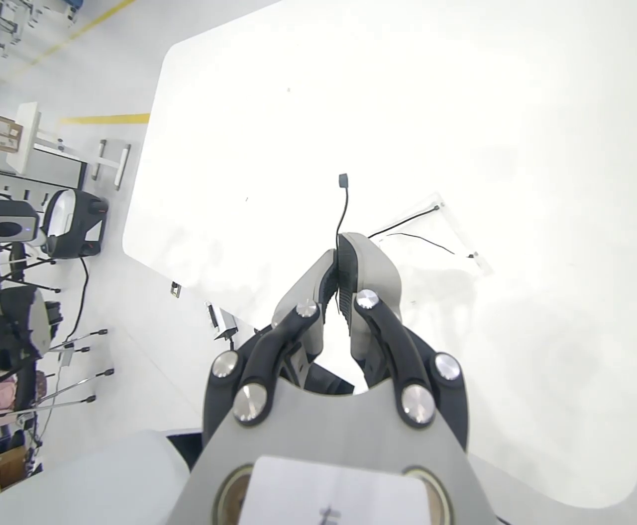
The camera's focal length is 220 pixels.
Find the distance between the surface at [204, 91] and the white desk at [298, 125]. 31.8 centimetres
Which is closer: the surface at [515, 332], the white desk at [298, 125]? The surface at [515, 332]
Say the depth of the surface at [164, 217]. 53.7 centimetres
